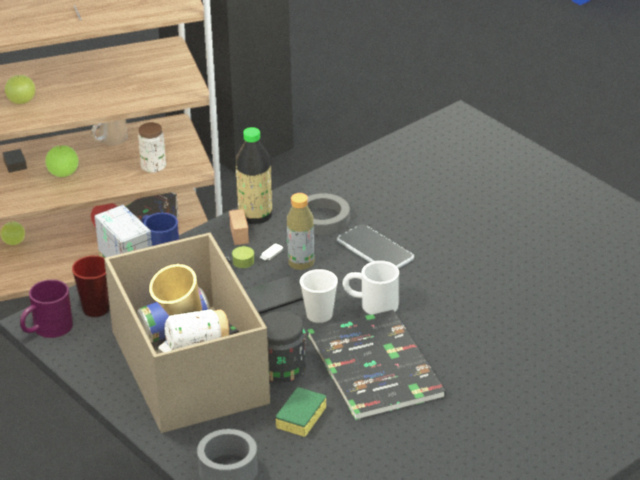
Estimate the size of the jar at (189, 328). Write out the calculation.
Real span ≈ 10.6 cm
Edge pixels: (166, 334), (226, 319)
Span in pixels = √((226 − 166)² + (334 − 319)²) = 62 px
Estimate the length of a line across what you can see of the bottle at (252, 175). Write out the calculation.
Real span ≈ 6.5 cm
Edge pixels: (237, 176), (270, 175)
Span in pixels = √((270 − 237)² + (176 − 175)²) = 33 px
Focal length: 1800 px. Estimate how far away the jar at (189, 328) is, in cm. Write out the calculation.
Depth = focal length × real span / span in pixels = 1800 × 10.6 / 62 = 307.7 cm
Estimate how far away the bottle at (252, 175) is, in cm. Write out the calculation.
Depth = focal length × real span / span in pixels = 1800 × 6.5 / 33 = 354.5 cm
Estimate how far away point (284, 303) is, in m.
3.373
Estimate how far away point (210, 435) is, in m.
3.020
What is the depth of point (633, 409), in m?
3.126
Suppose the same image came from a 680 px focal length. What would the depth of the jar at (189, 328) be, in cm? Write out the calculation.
Depth = focal length × real span / span in pixels = 680 × 10.6 / 62 = 116.3 cm
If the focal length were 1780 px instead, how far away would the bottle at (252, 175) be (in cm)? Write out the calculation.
Depth = focal length × real span / span in pixels = 1780 × 6.5 / 33 = 350.6 cm
